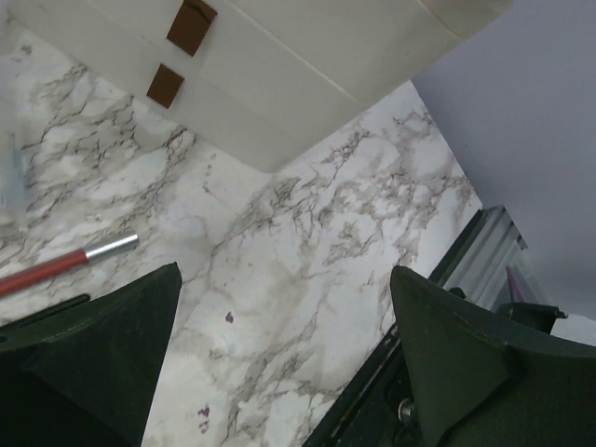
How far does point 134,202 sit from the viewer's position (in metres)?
0.310

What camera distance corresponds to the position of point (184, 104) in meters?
0.316

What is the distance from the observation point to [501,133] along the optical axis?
0.559 metres

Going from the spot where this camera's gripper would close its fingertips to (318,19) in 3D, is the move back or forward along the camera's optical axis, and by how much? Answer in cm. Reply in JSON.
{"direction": "forward", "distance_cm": 6.2}

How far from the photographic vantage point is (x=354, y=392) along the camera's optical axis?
15.39 inches

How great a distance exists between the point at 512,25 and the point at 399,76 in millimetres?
366

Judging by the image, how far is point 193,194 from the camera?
340 mm

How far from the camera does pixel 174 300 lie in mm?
144

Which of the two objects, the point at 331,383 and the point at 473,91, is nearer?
the point at 331,383

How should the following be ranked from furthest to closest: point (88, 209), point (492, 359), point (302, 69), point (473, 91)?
point (473, 91) → point (88, 209) → point (302, 69) → point (492, 359)

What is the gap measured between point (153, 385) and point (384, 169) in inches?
16.74

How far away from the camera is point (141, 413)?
11.3 centimetres

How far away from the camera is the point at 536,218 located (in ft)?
1.969

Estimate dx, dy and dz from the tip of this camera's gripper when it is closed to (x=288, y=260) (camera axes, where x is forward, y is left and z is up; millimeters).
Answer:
(231, 7, -15)

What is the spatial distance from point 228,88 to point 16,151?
0.166 meters

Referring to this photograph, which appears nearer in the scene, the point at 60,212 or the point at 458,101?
the point at 60,212

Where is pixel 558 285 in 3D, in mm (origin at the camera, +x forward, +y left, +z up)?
(631, -450, -100)

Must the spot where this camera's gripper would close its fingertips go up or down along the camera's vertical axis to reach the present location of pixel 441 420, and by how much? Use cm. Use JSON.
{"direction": "down", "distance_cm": 3.3}

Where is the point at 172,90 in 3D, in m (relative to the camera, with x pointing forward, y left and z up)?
(0.297, 0.105, 0.112)

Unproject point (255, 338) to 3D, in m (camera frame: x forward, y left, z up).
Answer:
(0.343, 0.043, -0.104)

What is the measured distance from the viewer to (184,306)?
314 millimetres

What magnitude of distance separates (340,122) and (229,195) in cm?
13.6

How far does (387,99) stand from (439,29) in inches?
13.63

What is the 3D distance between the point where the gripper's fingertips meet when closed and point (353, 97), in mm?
161

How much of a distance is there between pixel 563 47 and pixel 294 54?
0.418 metres

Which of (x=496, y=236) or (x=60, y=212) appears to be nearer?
(x=60, y=212)

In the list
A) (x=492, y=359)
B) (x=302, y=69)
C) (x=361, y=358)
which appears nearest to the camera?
(x=492, y=359)
